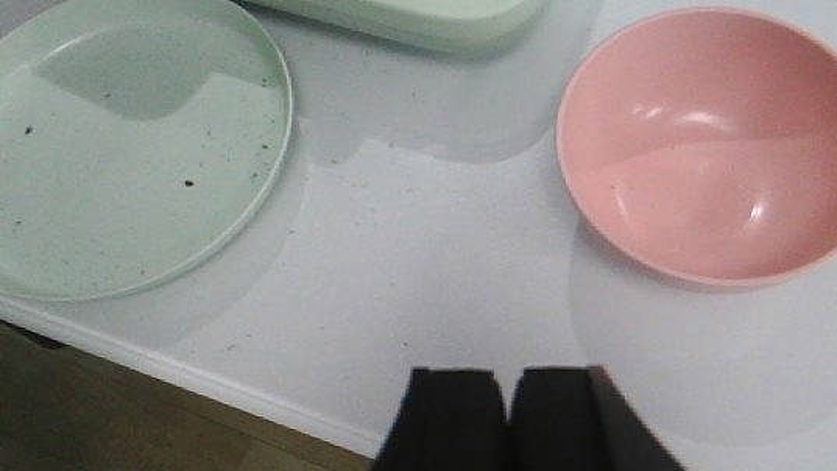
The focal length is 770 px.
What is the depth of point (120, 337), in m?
0.360
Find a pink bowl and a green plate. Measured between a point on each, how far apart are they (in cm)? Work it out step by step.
Pink bowl: at (722, 150), depth ≈ 37.3 cm
Green plate: at (147, 92), depth ≈ 41.4 cm
Offset in the image plane ≈ 29.8 cm
Depth offset = 41.4 − 37.3 = 4.1 cm
Total distance = √(offset in the image plane² + depth offset²) = √(29.8² + 4.1²) = 30.1 cm
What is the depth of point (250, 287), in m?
0.366
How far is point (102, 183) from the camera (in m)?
0.391
